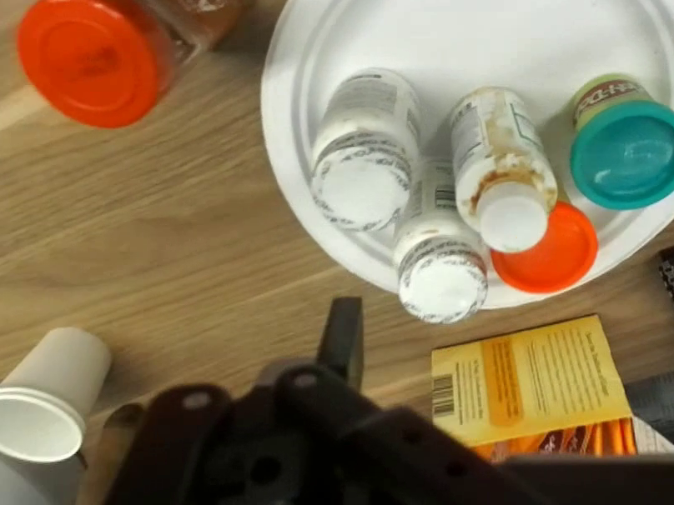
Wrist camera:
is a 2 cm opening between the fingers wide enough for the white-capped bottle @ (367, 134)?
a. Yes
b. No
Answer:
b
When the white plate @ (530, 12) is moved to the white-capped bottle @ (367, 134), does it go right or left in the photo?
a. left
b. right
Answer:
a
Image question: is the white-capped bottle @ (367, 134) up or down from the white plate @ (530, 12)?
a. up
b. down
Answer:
b
